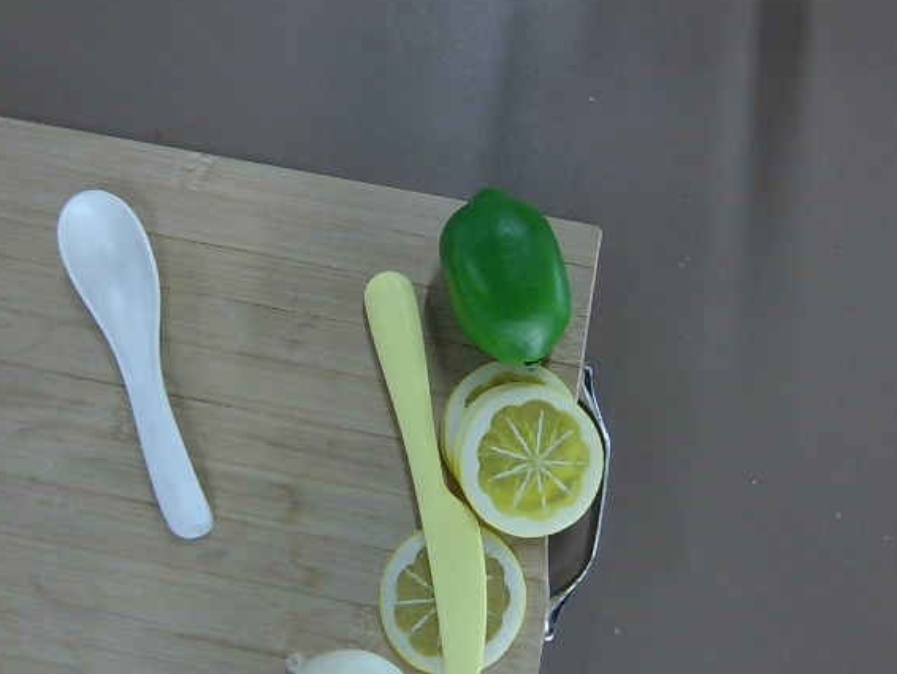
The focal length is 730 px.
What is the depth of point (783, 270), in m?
0.344
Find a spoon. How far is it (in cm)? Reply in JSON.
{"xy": [105, 246], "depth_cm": 31.2}
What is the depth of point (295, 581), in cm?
30.0
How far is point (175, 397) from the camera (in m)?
0.316
